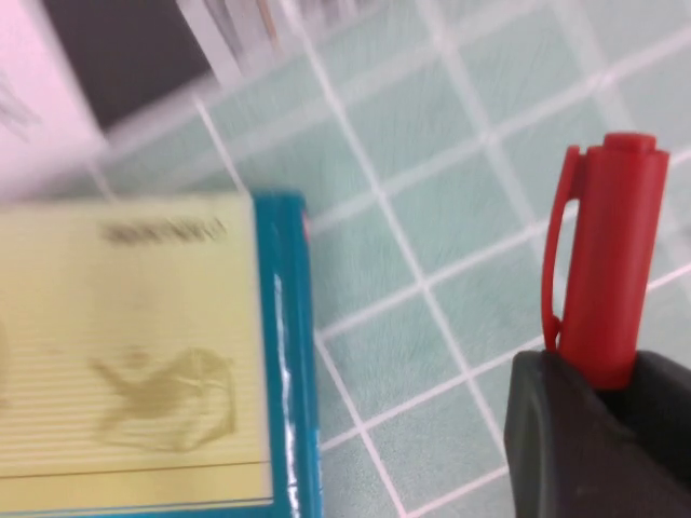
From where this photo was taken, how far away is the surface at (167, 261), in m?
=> 0.249
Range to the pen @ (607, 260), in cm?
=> 10.0
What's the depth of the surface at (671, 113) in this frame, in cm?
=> 26.0
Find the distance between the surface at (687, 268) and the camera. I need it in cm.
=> 26.3
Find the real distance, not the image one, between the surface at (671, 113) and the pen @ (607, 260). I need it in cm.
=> 19.3
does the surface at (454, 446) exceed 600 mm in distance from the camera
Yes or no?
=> no
